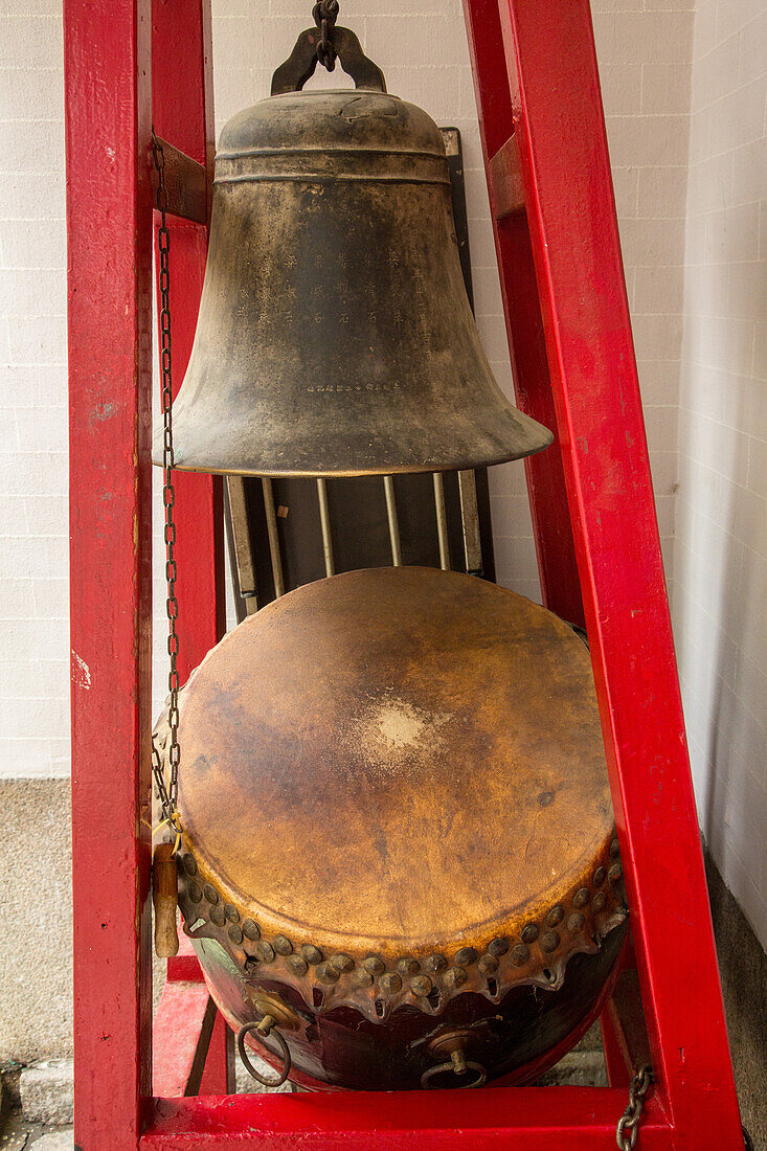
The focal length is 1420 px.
Query: Can you tell how far the bell handle loop at [309, 62] is from the camera?
Result: 1.82 m.
Query: Guess how far the point at [420, 829] is from the lens.
Result: 1.74 m.
Query: How far from the camera would you say the point at [433, 849] is?
Result: 1.72 m.
Query: What distance separates the drum at [400, 835] from the camera?
Result: 1.73 m.
Query: Can you tell how far the bronze bell at [339, 297] is from the camera?
Result: 1.74 m.
Query: Let me know whether the hanging metal chain at [170, 503] is farther from the camera than 0.9 m.
Result: Yes.
Query: The wooden drumstick at [164, 901] — depth?
Result: 1.74 m.
